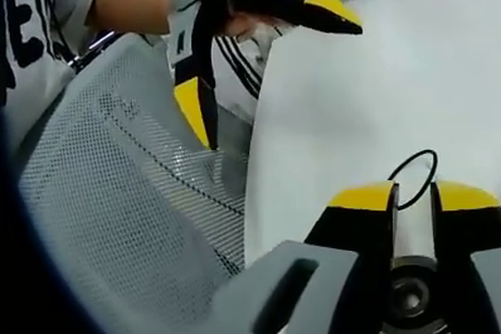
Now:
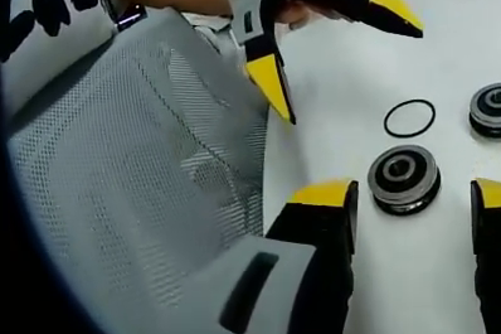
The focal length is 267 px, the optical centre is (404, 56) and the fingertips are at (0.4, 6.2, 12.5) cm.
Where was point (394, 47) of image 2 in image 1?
[389, 47]
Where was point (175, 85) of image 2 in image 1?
[145, 119]
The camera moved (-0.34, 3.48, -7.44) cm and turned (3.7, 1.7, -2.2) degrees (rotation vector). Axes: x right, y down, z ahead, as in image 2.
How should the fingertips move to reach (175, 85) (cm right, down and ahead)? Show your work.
Same point in image 1: (145, 119)
Lens distortion: too large to triangulate
Estimated depth: about 18.9 cm
Right of the camera: about -22.4 cm
Down from the camera: about 2.8 cm
From the fingertips = (right, down, depth) - fingertips = (-22.4, 2.8, 18.9) - (0.4, 6.2, 12.5) = (-22.8, -3.4, 6.4) cm
Between the fingers? no
